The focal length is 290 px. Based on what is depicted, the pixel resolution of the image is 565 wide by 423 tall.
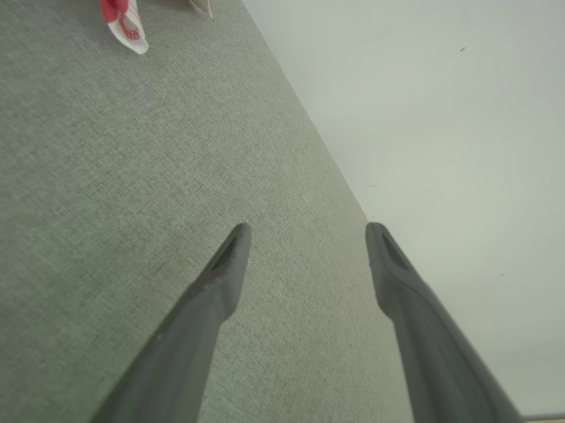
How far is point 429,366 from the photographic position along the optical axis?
0.060m

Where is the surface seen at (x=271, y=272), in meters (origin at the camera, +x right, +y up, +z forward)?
(-0.008, -0.046, 0.217)

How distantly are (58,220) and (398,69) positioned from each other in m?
0.582

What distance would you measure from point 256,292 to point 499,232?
70.2 centimetres

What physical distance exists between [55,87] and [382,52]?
539 millimetres

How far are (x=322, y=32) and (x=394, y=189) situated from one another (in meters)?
0.362

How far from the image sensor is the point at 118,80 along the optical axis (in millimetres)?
170

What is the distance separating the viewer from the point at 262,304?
0.200 m

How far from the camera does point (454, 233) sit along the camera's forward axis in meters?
0.678

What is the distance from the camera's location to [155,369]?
0.059 m

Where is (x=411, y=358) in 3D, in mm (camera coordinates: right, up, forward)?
(32, -37, 67)

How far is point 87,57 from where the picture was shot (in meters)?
0.159

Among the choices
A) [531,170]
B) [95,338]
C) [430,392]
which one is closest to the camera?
[430,392]

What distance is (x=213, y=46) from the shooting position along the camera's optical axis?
261 millimetres

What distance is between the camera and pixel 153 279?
0.150 meters

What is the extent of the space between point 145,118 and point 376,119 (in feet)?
1.697

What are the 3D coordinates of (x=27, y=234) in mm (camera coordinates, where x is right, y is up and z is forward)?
(-101, -9, 117)

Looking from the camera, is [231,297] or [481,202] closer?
[231,297]

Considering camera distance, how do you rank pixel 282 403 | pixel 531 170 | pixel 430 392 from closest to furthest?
pixel 430 392
pixel 282 403
pixel 531 170

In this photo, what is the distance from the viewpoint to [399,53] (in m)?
0.520

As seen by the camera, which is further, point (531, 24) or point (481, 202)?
point (481, 202)

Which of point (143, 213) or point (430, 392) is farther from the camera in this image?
point (143, 213)

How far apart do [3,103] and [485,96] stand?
2.172ft
